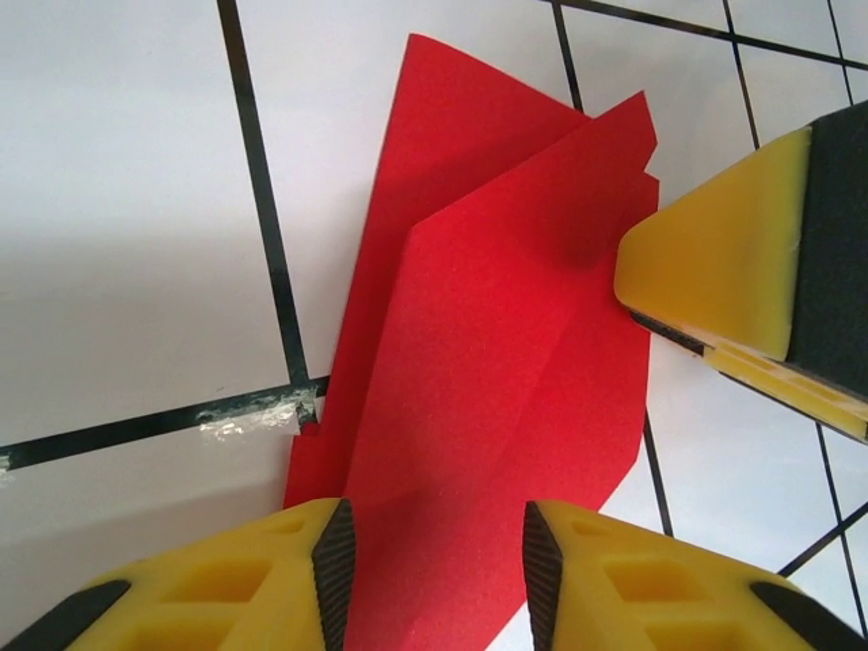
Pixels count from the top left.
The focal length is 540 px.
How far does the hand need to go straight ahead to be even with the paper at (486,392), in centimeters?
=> 3.8 centimetres.
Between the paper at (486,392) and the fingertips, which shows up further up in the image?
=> The paper at (486,392).
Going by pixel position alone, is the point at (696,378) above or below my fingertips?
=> Above.
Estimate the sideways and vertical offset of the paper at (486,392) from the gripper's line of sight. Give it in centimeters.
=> Right 1.1 centimetres and up 0.3 centimetres.
